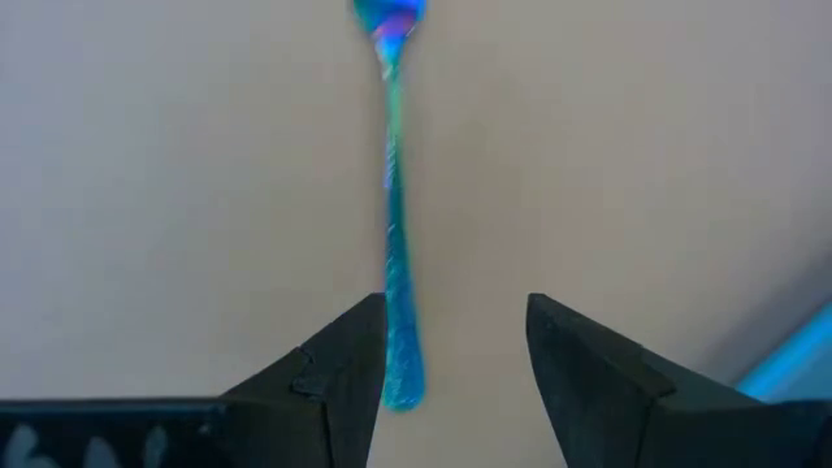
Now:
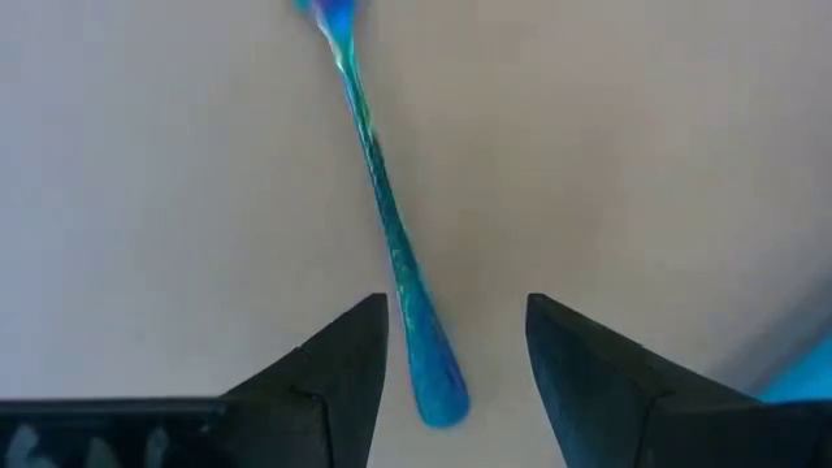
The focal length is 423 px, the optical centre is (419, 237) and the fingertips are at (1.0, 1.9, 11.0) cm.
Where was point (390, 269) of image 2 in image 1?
[383, 271]
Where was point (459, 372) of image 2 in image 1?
[421, 359]
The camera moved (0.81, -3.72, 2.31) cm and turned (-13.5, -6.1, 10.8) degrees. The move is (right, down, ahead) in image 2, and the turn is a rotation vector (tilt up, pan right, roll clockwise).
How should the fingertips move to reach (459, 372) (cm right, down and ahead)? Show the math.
In image 1: (421, 359)
Lens distortion: small
Corrected for the turn = (421, 359) rotated by (13.5, 6.1, -10.8) degrees = (478, 251)
Shift in y = 251 − 372 = -121 px
Pixels from centre = 251 − 237 = 14 px
Depth = (focal length × move down − pixels from centre × move ahead) / shift = (423 × (-3.72) − 14 × 2.31) / (-121) = (-1573.56 − 32.34) / (-121) = -1605.9 / (-121) = 13.3 cm
Right of the camera = (x − centre x) × depth / focal length = (459 − 419) × 13.3 / 423 = 1.3 cm
Down from the camera = (y − centre y) × depth / focal length = (372 − 237) × 13.3 / 423 = 4.2 cm
Offset = (right, down, depth) − fingertips = (1.3, 4.2, 13.3) − (1.0, 1.9, 11.0) = (0.3, 2.3, 2.3) cm
Between the fingers? no
